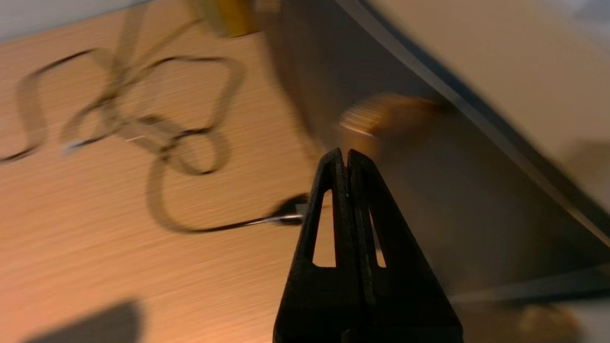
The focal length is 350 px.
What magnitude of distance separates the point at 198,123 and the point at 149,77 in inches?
4.12

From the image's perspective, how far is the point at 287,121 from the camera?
418mm

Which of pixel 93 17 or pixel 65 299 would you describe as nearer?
pixel 65 299

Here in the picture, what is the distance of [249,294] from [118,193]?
0.642 ft

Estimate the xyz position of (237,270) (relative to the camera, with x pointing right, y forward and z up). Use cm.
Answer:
(-6.8, 35.9, -10.1)

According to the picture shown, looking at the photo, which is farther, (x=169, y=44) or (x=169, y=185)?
(x=169, y=44)

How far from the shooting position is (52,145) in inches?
17.52

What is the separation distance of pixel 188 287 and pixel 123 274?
0.073 m

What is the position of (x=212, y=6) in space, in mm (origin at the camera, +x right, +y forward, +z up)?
(-114, 438, 205)

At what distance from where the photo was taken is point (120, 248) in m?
0.383

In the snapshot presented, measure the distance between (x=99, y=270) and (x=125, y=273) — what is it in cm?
3.0

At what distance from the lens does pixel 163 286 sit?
0.362 m

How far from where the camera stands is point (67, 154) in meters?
0.437

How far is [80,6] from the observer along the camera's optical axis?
507 mm

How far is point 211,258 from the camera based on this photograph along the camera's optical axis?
36.7 cm

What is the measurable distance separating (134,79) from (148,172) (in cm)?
14.0

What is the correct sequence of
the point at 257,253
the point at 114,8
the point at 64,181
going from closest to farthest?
the point at 257,253, the point at 64,181, the point at 114,8

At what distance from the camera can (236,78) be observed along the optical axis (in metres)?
0.450

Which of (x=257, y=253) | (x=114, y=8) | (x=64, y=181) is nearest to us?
(x=257, y=253)

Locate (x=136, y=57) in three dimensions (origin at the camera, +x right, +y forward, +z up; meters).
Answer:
(-0.229, 0.484, 0.155)

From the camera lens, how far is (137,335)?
347mm

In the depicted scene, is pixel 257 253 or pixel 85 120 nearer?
pixel 257 253

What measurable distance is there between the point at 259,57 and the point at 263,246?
9.66 inches
